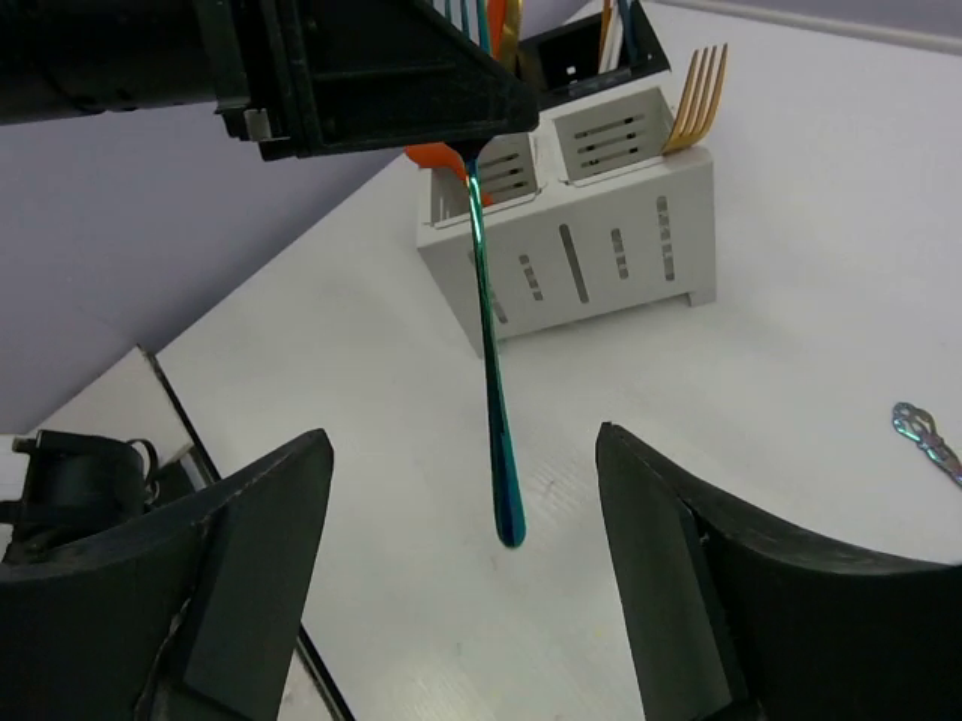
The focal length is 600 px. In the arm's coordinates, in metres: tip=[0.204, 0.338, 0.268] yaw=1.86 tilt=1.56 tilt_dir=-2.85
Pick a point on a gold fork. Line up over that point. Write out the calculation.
Gold fork: at (695, 98)
Where the gripper would land: (617, 660)
Error right in the image ≈ 0.103 m
Error up in the image ≈ 0.228 m
Image right, in the arm's axes = (cos(yaw), sin(yaw)) = (cos(1.86), sin(1.86)) = (-0.285, 0.958)
Image up, in the arm's axes = (-sin(yaw), cos(yaw)) = (-0.958, -0.285)
Move = error right × image right + error up × image up = 0.103 × (-0.285, 0.958) + 0.228 × (-0.958, -0.285) = (-0.248, 0.034) m
Goal = tip + move = (0.204, 0.338) + (-0.248, 0.034) = (-0.044, 0.372) m
Distance to move = √((-0.248)² + 0.034²) = 0.250 m
Lined up before the move (within 0.02 m)? 0.250 ≥ 0.02, so no
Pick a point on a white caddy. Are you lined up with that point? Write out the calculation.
White caddy: at (602, 242)
Where the gripper would land: (617, 660)
Error right in the image ≈ 0.038 m (as if seen from straight overhead; perspective puts the point's pixel left of the landing spot)
Error up in the image ≈ 0.227 m
Image right, in the arm's axes = (cos(yaw), sin(yaw)) = (cos(1.86), sin(1.86)) = (-0.285, 0.958)
Image up, in the arm's axes = (-sin(yaw), cos(yaw)) = (-0.958, -0.285)
Move = error right × image right + error up × image up = 0.038 × (-0.285, 0.958) + 0.227 × (-0.958, -0.285) = (-0.228, -0.028) m
Goal = tip + move = (0.204, 0.338) + (-0.228, -0.028) = (-0.024, 0.310) m
Distance to move = √((-0.228)² + (-0.028)²) = 0.230 m
Lined up (within 0.02 m)? 0.230 ≥ 0.02, so no
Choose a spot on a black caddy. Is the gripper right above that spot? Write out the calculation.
Black caddy: at (579, 51)
Where the gripper would land: (617, 660)
Error right in the image ≈ 0.053 m (as if seen from straight overhead; perspective puts the point's pixel left of the landing spot)
Error up in the image ≈ 0.423 m
Image right, in the arm's axes = (cos(yaw), sin(yaw)) = (cos(1.86), sin(1.86)) = (-0.285, 0.958)
Image up, in the arm's axes = (-sin(yaw), cos(yaw)) = (-0.958, -0.285)
Move = error right × image right + error up × image up = 0.053 × (-0.285, 0.958) + 0.423 × (-0.958, -0.285) = (-0.420, -0.070) m
Goal = tip + move = (0.204, 0.338) + (-0.420, -0.070) = (-0.216, 0.268) m
Distance to move = √((-0.420)² + (-0.070)²) = 0.426 m
Lined up (within 0.02 m)? 0.426 ≥ 0.02, so no
